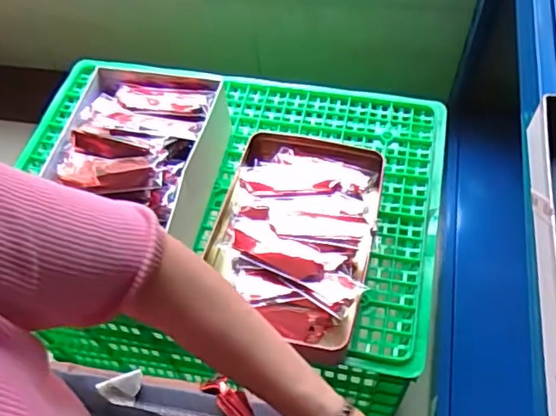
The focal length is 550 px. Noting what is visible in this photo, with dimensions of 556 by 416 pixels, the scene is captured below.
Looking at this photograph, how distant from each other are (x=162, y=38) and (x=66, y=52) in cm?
31.7

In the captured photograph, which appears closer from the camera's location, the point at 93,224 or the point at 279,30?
the point at 93,224

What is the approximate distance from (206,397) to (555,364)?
1.103 feet

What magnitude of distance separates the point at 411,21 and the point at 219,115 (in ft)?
2.232

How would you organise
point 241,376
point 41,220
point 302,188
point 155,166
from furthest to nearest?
point 302,188 > point 155,166 > point 241,376 > point 41,220

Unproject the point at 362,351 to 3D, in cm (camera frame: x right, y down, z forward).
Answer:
(10.5, 17.9, 67.7)

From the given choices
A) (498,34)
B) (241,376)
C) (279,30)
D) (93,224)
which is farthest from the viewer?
(279,30)

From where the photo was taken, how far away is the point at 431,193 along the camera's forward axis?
79.2cm

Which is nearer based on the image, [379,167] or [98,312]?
[98,312]

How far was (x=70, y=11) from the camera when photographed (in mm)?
1435

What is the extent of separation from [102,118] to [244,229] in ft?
0.858

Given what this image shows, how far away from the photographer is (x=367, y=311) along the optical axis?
71.3cm

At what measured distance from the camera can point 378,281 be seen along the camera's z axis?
73.5cm

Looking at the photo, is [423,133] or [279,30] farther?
[279,30]

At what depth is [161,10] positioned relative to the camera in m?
1.379

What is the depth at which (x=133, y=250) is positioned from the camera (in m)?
0.372

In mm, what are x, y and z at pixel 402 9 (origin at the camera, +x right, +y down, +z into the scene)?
(280, -449, 1228)

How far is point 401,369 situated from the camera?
2.162ft

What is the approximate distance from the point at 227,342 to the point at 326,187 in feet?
1.303

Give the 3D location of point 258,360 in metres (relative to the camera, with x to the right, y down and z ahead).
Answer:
(-0.014, 0.112, 0.400)

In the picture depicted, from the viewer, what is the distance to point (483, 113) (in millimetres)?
1159

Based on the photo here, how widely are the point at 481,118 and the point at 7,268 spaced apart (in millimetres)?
1078

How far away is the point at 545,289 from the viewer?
1.438 ft
